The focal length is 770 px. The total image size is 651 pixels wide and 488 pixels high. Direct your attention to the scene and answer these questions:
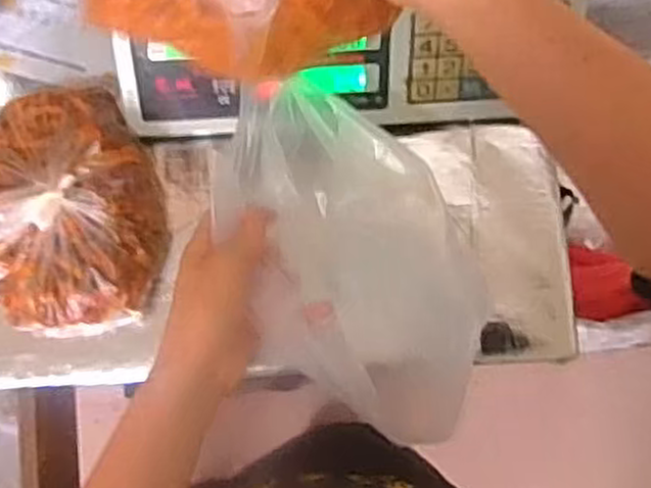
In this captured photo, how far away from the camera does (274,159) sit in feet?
1.65

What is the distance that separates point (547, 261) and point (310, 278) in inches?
7.82

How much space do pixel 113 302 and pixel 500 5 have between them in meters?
0.33

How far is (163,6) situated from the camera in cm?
37.1

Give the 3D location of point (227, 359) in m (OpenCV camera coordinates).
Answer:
(-0.055, 0.065, 0.428)

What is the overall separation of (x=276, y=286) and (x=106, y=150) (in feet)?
0.56

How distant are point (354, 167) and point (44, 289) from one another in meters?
0.23

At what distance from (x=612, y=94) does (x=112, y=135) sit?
0.34 m

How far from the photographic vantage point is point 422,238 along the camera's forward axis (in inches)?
17.53

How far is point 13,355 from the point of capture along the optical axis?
548 mm

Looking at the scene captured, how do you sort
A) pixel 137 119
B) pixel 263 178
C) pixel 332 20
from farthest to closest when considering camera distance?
pixel 137 119 → pixel 263 178 → pixel 332 20

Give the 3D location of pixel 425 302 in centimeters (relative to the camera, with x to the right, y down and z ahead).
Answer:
(5.8, 3.4, 45.1)

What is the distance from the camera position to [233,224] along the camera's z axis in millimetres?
458

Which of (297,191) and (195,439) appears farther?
(297,191)

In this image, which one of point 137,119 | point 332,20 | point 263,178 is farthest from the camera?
point 137,119

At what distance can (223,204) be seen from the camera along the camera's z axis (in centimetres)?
45.6

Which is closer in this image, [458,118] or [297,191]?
[297,191]

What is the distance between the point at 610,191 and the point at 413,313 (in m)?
0.15

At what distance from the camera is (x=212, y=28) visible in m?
0.37

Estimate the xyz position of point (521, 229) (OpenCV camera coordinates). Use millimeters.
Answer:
(147, -11, 584)

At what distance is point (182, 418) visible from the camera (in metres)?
0.41

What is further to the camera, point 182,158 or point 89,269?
point 182,158

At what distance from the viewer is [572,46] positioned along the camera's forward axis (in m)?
0.32
